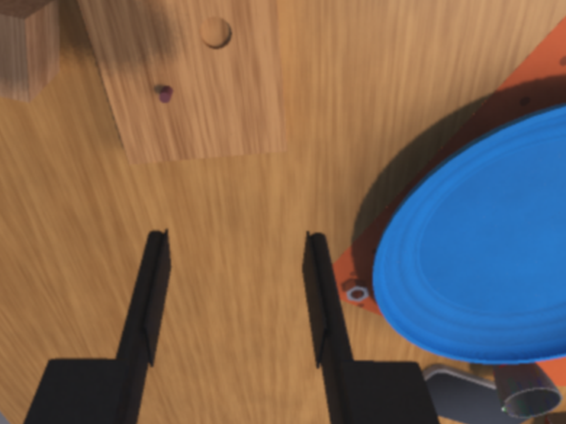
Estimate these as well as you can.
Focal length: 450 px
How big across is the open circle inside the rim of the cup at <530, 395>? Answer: around 45 mm
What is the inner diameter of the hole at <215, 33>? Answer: around 16 mm
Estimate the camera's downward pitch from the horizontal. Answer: around 51 deg
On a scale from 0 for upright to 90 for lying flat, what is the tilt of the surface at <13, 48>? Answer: around 90 deg
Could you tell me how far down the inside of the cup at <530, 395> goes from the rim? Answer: around 36 mm
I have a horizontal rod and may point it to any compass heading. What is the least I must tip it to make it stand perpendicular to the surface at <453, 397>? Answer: around 90 deg
